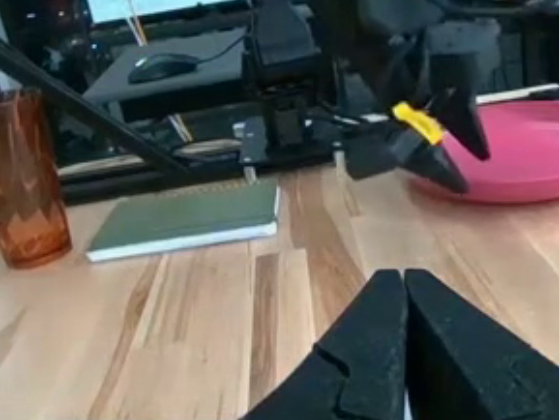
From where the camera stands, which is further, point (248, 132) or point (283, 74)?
point (248, 132)

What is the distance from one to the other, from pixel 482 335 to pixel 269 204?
575 mm

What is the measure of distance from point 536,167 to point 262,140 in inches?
13.71

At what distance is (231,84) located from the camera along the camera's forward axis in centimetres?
109.8

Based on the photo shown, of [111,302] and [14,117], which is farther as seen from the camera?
[14,117]

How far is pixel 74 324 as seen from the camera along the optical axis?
510 mm

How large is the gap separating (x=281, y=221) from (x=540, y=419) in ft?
1.84

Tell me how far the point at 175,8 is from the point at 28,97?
302.3cm

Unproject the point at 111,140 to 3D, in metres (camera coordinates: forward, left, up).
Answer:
(0.789, 0.203, 0.086)

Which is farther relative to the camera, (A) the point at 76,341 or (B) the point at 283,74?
(B) the point at 283,74

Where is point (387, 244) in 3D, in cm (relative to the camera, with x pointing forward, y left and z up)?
(53.0, -9.4, -2.9)

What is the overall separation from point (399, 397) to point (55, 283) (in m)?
0.56

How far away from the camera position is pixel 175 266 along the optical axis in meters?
0.57

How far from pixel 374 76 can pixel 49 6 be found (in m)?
3.56

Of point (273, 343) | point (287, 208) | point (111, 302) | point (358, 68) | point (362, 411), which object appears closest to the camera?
point (362, 411)

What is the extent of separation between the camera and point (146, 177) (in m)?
0.79

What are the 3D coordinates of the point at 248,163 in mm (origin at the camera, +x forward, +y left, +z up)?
(759, 35, 56)

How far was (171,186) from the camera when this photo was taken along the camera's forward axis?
780 millimetres

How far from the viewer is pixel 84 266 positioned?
1.998 ft

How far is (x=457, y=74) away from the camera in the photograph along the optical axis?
47.0 cm

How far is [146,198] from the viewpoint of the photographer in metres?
0.75

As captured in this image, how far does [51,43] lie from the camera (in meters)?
3.67

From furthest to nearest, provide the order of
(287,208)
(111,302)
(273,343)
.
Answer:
1. (287,208)
2. (111,302)
3. (273,343)
